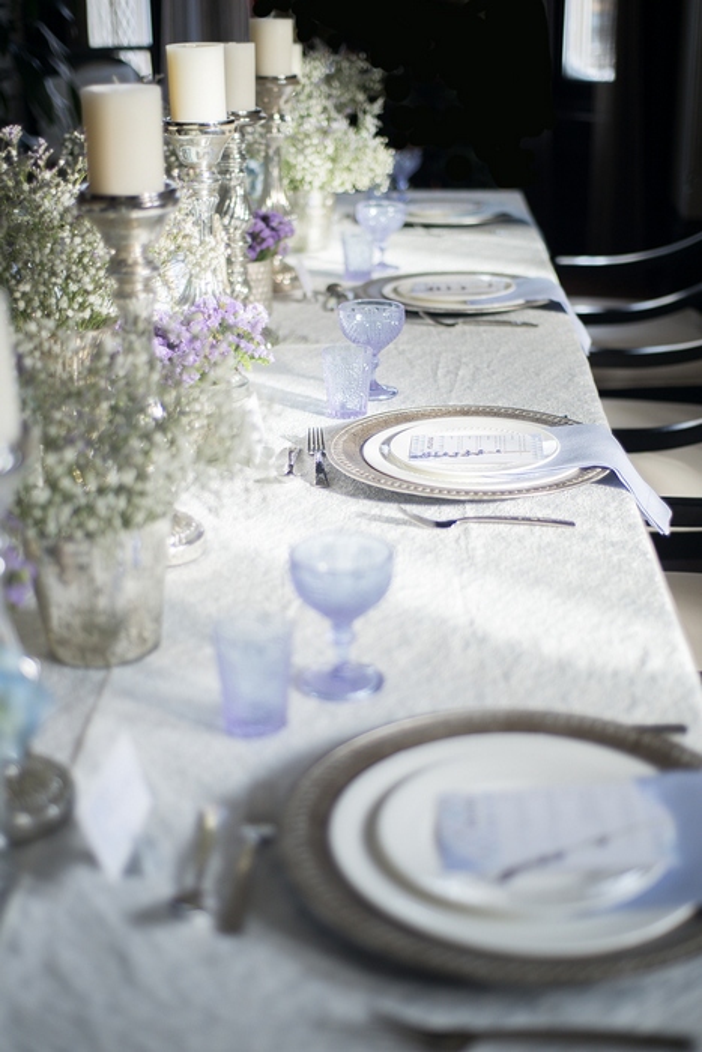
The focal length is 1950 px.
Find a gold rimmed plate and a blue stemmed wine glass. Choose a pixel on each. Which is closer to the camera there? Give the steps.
Gold rimmed plate: pixel (399, 478), depth ≈ 202.3 cm
Blue stemmed wine glass: pixel (341, 601), depth ≈ 157.5 cm
Compare the depths: 157.5 < 202.3
Closer to the camera: blue stemmed wine glass
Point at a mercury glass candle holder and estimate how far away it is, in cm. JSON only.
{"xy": [142, 298], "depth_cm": 183.2}
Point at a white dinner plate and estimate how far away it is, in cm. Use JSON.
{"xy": [484, 922], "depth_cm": 132.8}
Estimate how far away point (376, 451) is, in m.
2.107
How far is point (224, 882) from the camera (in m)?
1.386
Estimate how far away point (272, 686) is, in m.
1.526
